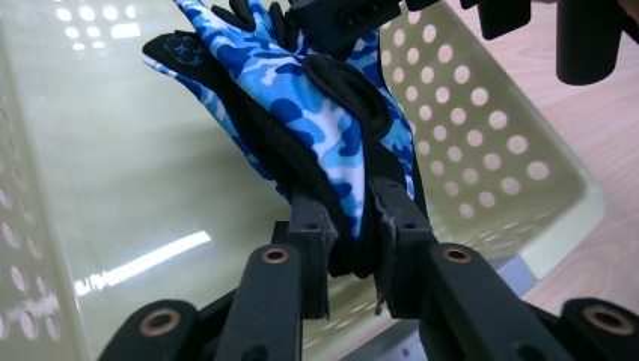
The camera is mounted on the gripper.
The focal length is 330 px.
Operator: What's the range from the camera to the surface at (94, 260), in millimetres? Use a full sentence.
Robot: The z-distance from the camera to the surface at (94, 260) is 139 mm.
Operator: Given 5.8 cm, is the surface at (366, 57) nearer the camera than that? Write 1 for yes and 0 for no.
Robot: 0
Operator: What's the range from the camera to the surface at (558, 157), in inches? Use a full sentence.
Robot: The estimated depth of the surface at (558, 157) from the camera is 5.6 in.
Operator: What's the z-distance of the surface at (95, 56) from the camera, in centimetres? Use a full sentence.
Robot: The range from the camera to the surface at (95, 56) is 18.5 cm.
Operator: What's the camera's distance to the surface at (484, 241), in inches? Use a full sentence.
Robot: Seen from the camera, the surface at (484, 241) lies at a depth of 5.8 in.
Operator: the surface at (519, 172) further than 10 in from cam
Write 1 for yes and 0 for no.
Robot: 0
